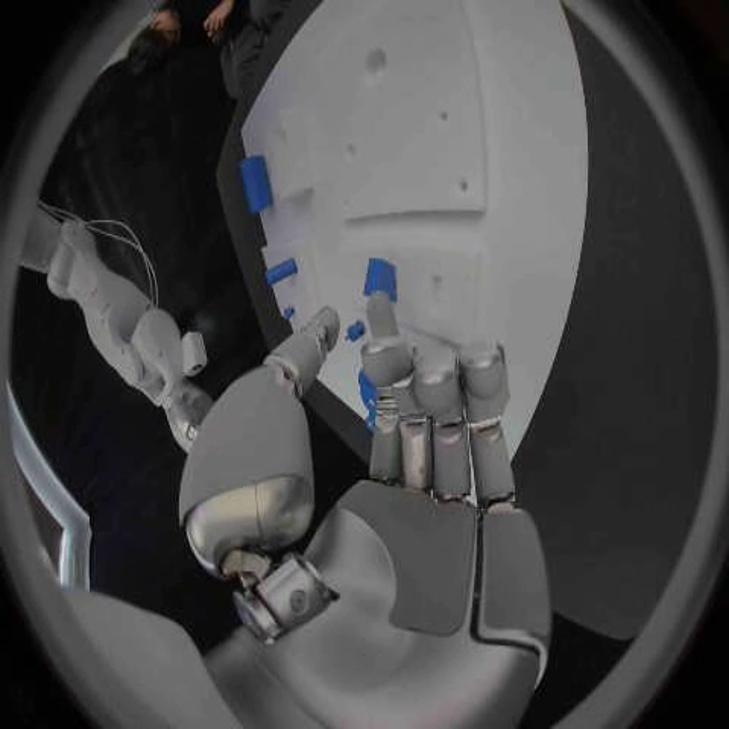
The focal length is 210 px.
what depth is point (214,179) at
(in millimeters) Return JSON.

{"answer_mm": 419}

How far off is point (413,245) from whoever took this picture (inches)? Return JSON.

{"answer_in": 4.9}

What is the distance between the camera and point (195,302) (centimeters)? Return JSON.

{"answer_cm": 55.7}

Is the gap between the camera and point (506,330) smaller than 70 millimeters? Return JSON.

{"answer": false}

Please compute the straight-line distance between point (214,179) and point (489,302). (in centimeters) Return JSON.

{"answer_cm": 72.9}

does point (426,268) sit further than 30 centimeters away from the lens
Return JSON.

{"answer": false}

